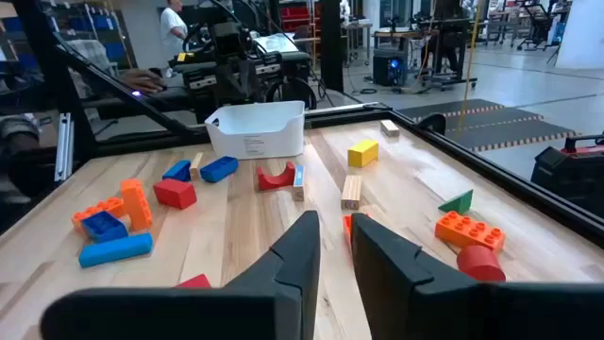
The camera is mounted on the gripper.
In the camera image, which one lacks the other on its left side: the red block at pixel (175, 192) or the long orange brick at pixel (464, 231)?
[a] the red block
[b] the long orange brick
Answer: [a] the red block
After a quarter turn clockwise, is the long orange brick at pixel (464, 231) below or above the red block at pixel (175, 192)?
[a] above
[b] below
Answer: [b] below
